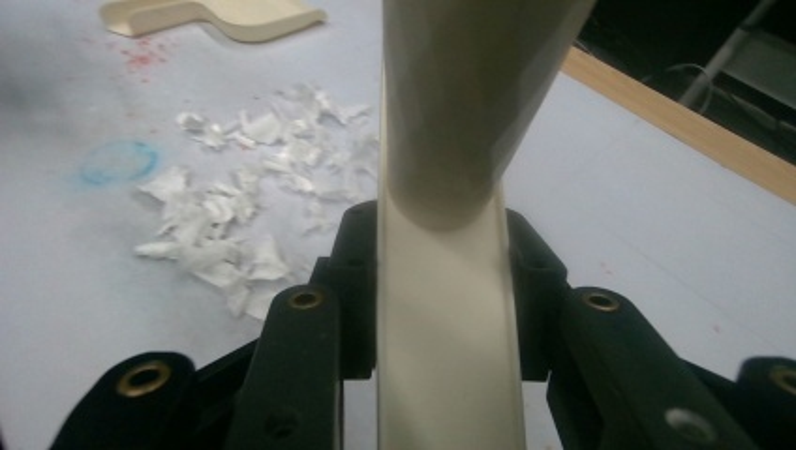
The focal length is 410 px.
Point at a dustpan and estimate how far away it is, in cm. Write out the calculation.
Pixel: (252, 21)
Edges: (104, 21), (321, 21)
Size in pixels = 321 - 104 = 217 px
Physical size ≈ 20.2 cm
Distance = focal length · physical size / size in pixels = 410 · 20.2 / 217 = 38.2 cm
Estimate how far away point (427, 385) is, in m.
0.075
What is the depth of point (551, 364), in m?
0.078
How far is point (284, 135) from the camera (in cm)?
32.1
